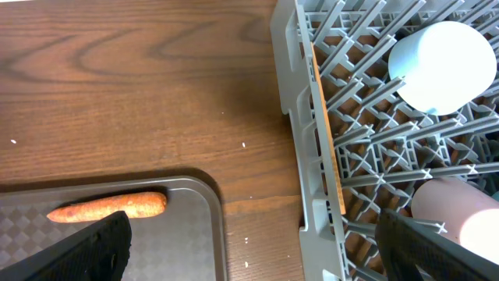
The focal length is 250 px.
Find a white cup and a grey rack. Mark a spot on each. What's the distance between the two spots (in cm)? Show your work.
White cup: pixel (442, 58), depth: about 28.7 cm
Grey rack: pixel (402, 147), depth: about 34.6 cm
Gap across the image: about 10.4 cm
Depth gap = 34.6 - 28.7 = 5.9 cm
Straight-line distance = sqrt(gap across the image^2 + depth gap^2) = sqrt(10.4^2 + 5.9^2) = 12.0 cm
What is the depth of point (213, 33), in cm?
38.0
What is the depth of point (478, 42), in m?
0.30
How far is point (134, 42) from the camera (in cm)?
36.4
